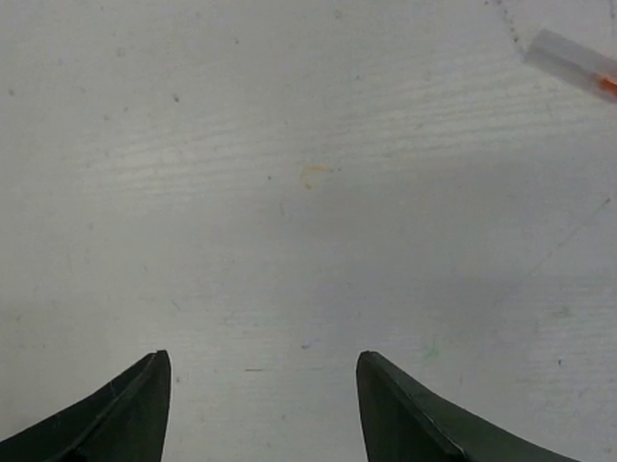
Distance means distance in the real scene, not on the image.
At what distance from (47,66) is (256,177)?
137mm

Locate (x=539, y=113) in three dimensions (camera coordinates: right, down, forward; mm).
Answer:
(95, -48, 236)

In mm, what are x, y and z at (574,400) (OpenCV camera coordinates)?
(119, 76, 246)

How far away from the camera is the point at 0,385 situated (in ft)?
1.106

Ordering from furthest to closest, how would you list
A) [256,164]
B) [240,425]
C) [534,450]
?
[240,425], [256,164], [534,450]

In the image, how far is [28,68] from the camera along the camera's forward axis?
0.299 m

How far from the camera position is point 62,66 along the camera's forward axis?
11.55 inches

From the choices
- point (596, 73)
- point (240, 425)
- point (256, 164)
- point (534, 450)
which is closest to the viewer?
point (534, 450)

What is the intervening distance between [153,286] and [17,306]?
0.334 feet

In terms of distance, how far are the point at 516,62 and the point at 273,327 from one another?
0.540ft

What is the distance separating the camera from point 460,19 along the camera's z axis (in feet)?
0.785

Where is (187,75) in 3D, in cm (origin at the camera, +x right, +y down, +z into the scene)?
(-6.1, -7.8, 27.5)

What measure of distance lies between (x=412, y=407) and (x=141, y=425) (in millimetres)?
55

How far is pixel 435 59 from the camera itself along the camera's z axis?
244 millimetres

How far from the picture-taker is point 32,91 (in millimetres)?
300

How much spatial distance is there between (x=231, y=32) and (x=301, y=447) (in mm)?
216

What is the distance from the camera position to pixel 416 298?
0.849ft

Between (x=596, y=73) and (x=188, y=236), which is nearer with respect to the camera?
(x=596, y=73)

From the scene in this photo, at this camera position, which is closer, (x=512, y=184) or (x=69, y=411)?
(x=69, y=411)

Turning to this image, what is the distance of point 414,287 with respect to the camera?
25.8cm

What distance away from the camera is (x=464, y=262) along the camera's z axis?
0.251 meters

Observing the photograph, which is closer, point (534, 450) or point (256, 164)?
point (534, 450)

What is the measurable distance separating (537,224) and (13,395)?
1.070 feet
